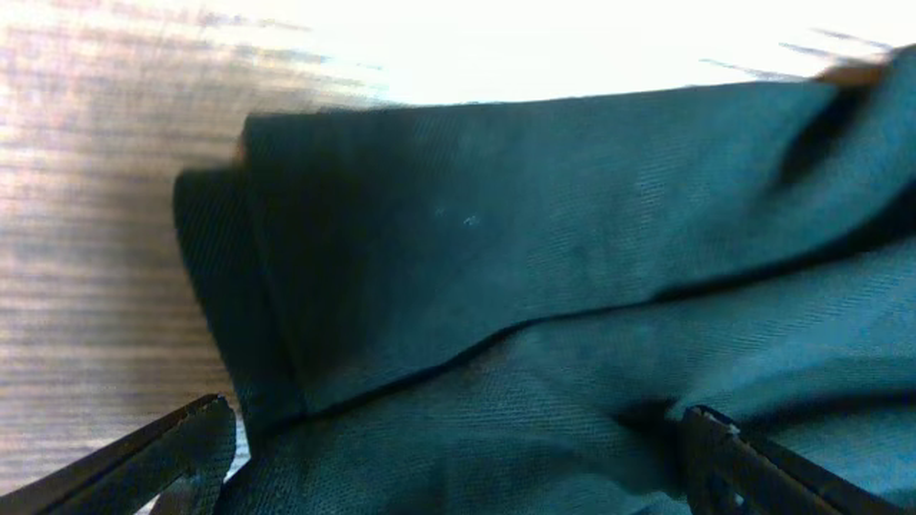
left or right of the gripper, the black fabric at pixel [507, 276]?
My answer: right.

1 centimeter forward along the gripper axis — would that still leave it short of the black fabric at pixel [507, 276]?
yes

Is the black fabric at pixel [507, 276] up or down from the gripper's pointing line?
The gripper should go up.

